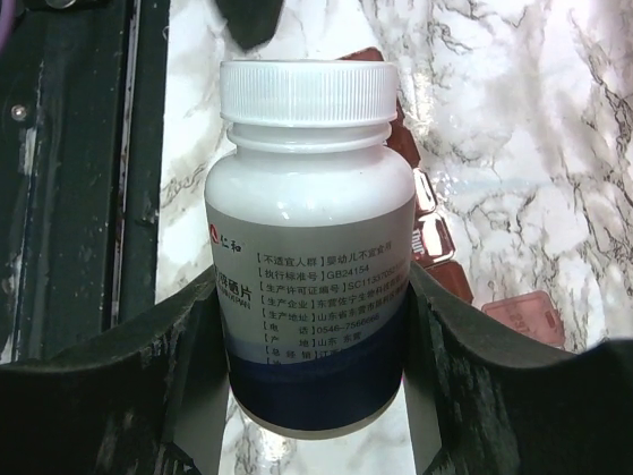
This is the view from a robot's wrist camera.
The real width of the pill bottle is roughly 1.8 inches.
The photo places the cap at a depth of 3.3 inches.
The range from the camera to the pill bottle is 3.6 inches.
